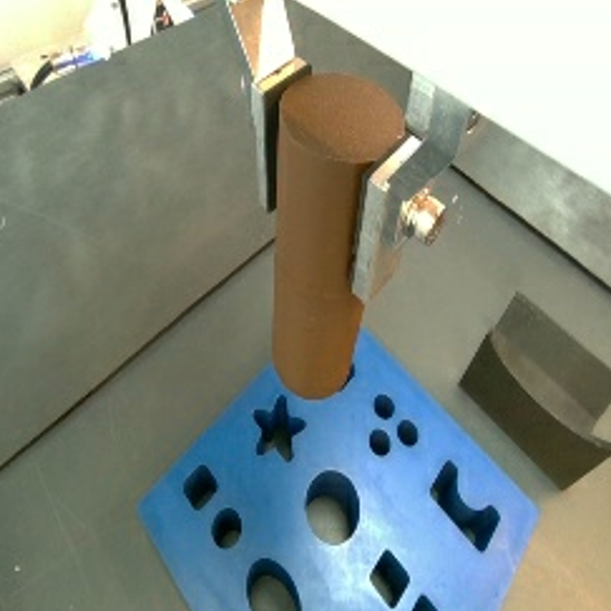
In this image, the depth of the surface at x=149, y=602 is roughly 315 millimeters.
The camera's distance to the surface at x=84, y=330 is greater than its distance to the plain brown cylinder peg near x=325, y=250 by 252 millimeters.
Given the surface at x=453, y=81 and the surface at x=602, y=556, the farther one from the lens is the surface at x=602, y=556.
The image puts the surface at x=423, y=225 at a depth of 119 millimeters.
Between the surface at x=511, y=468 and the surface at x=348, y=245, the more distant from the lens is the surface at x=511, y=468.
